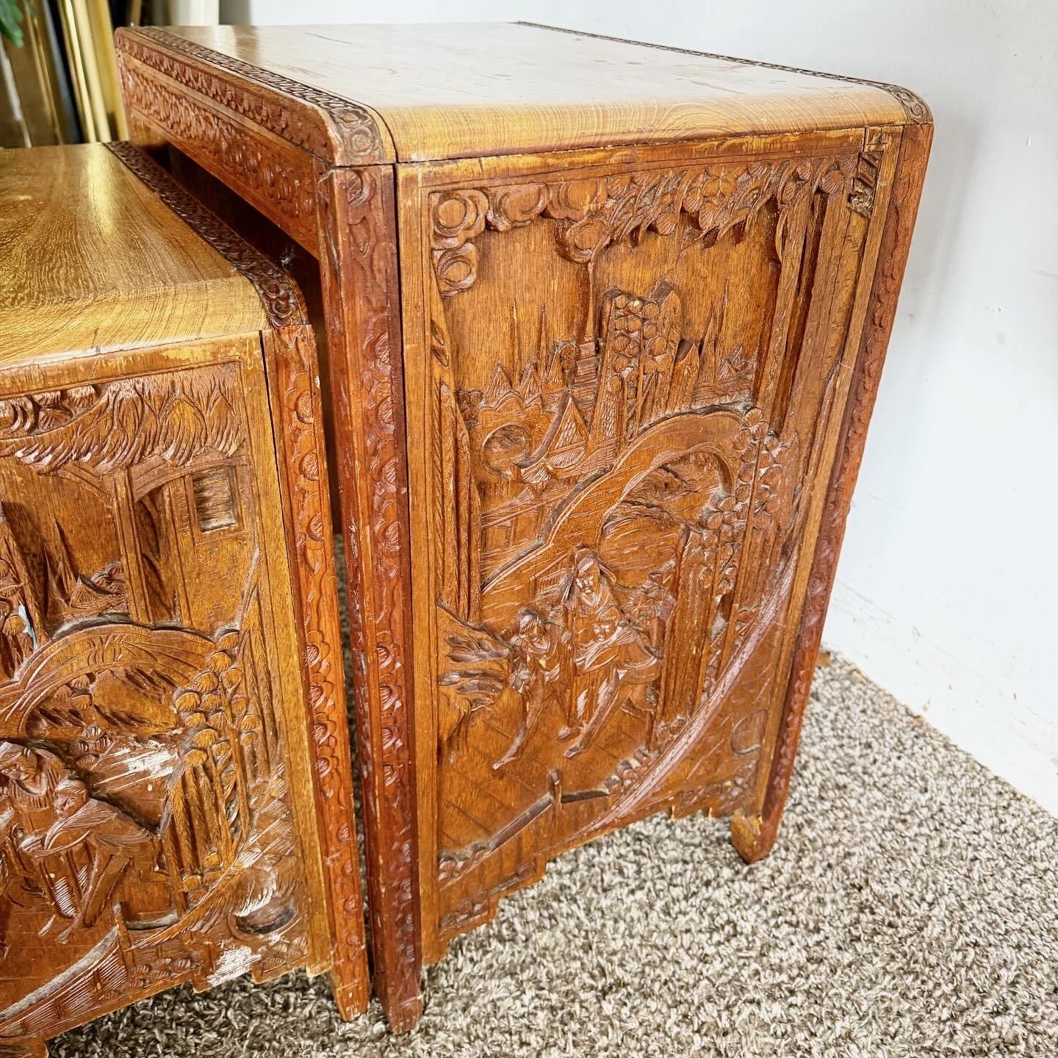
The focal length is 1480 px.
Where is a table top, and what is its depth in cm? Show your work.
Position in the image: (531, 87)
Edges: (125, 36), (925, 112)
Apparent size = sqrt((925 - 125)^2 + (112 - 36)^2) = 804 px
Physical size: about 48.6 cm
Depth = focal length * physical size / apparent size = 1480 * 48.6 / 804 = 89.5 cm
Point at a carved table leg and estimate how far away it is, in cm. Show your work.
Position in the image: (375, 555)
Edges: (357, 173), (401, 1031)
Apparent size = sqrt((401 - 357)^2 + (1031 - 173)^2) = 859 px
Physical size: about 50.0 cm
Depth = focal length * physical size / apparent size = 1480 * 50.0 / 859 = 86.1 cm
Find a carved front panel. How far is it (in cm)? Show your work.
Position in the image: (616, 492)
Edges: (483, 918), (692, 168)
Apparent size = sqrt((692 - 483)^2 + (918 - 168)^2) = 779 px
Physical size: about 50.1 cm
Depth = focal length * physical size / apparent size = 1480 * 50.1 / 779 = 95.2 cm
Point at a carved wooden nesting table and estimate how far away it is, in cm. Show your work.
Position in the image: (563, 411)
Edges: (526, 26), (600, 833)
Apparent size = sqrt((600 - 526)^2 + (833 - 26)^2) = 810 px
Physical size: about 51.0 cm
Depth = focal length * physical size / apparent size = 1480 * 51.0 / 810 = 93.2 cm
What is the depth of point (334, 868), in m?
0.985
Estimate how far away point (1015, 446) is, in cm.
122.3
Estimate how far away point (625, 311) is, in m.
0.886
